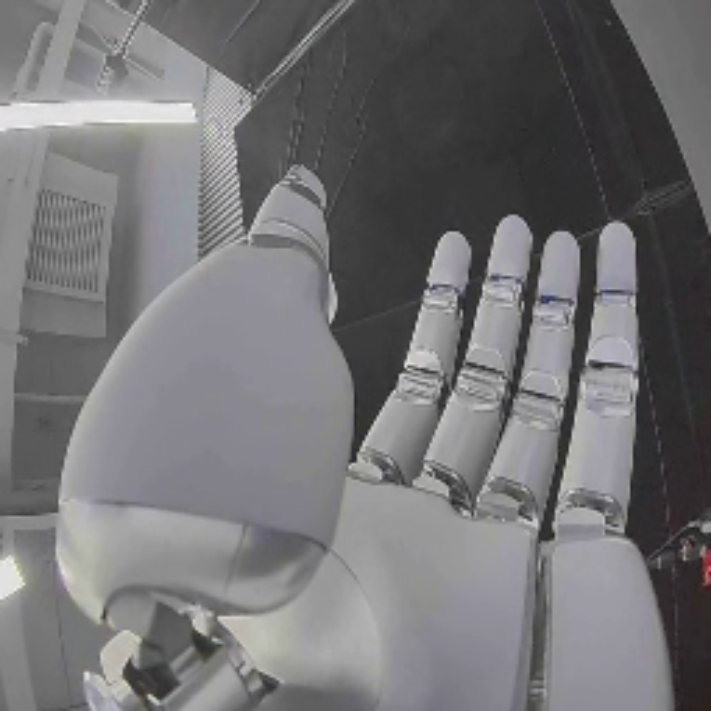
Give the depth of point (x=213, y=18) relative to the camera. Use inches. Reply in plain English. The image puts point (x=213, y=18) at a depth of 44.2 inches.
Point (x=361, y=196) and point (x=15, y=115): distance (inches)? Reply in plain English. As the crow flies, point (x=361, y=196) to point (x=15, y=115) is 58.7 inches.
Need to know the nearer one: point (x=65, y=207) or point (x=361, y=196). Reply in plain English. Of point (x=65, y=207) and point (x=361, y=196), the camera is closer to point (x=361, y=196).
